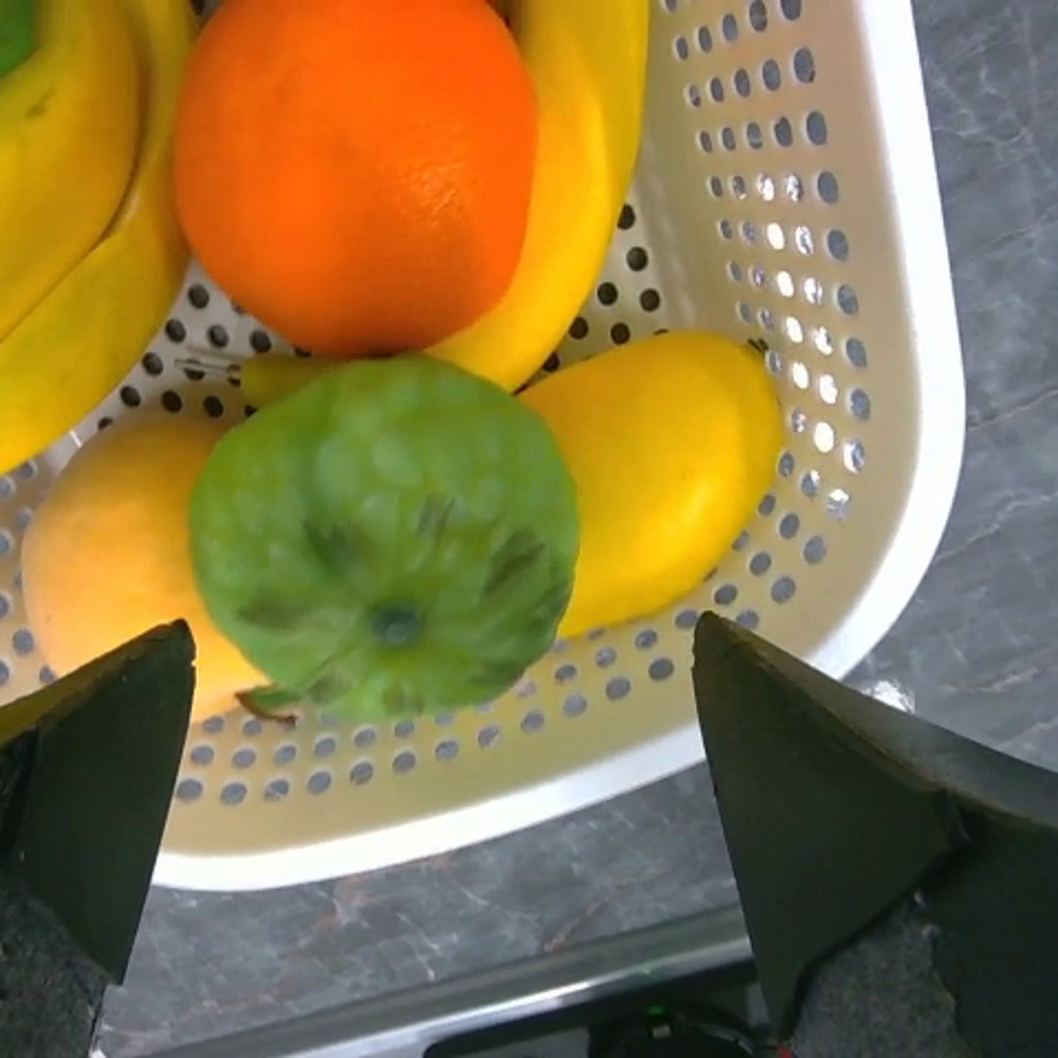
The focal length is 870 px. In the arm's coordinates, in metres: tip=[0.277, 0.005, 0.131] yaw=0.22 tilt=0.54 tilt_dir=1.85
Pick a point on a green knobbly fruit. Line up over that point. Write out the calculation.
Green knobbly fruit: at (382, 530)
Going straight down, the gripper lands at: (441, 640)
Offset right in the picture ≈ -0.010 m
Offset up in the picture ≈ 0.022 m
Picture right, in the arm's axes = (cos(yaw), sin(yaw)) = (cos(0.22), sin(0.22)) = (0.976, 0.218)
Picture up, in the arm's axes = (-sin(yaw), cos(yaw)) = (-0.218, 0.976)
Move = offset right × picture right + offset up × picture up = -0.010 × (0.976, 0.218) + 0.022 × (-0.218, 0.976) = (-0.015, 0.019) m
New position = tip + move = (0.277, 0.005) + (-0.015, 0.019) = (0.262, 0.024) m
Length of the move = √((-0.015)² + 0.019²) = 0.024 m
Lined up before the move (within 0.02 m)? 0.024 ≥ 0.02, so no
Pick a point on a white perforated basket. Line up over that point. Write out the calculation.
White perforated basket: at (880, 333)
Going straight down, the gripper lands at: (441, 640)
Offset right in the picture ≈ 0.085 m
Offset up in the picture ≈ 0.048 m
Picture right, in the arm's axes = (cos(yaw), sin(yaw)) = (cos(0.22), sin(0.22)) = (0.976, 0.218)
Picture up, in the arm's axes = (-sin(yaw), cos(yaw)) = (-0.218, 0.976)
Move = offset right × picture right + offset up × picture up = 0.085 × (0.976, 0.218) + 0.048 × (-0.218, 0.976) = (0.072, 0.065) m
New position = tip + move = (0.277, 0.005) + (0.072, 0.065) = (0.349, 0.070) m
Length of the move = √(0.072² + 0.065²) = 0.097 m
Lined up before the move (within 0.02 m)? 0.097 ≥ 0.02, so no
